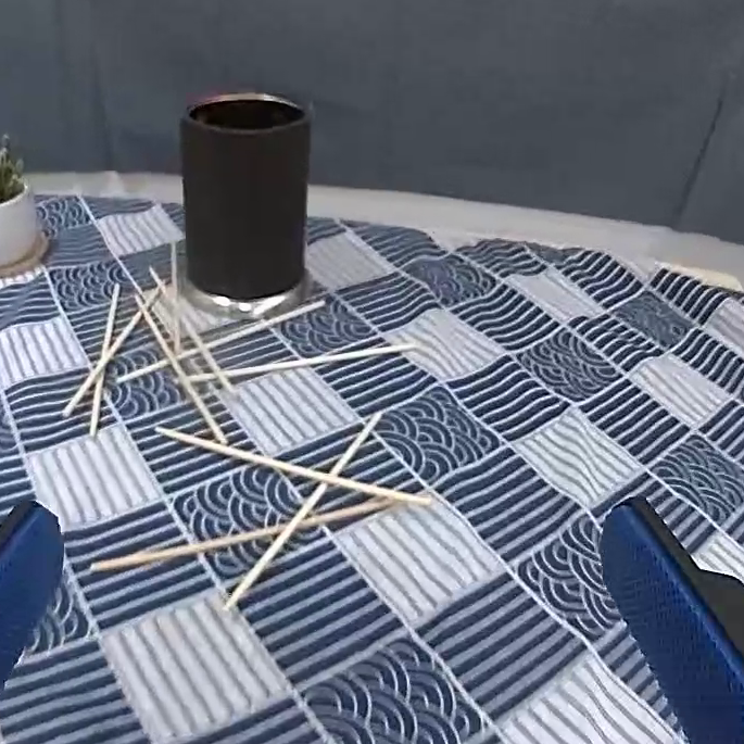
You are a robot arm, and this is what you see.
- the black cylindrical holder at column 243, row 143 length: 182 mm
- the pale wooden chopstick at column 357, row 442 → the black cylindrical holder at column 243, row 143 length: 232 mm
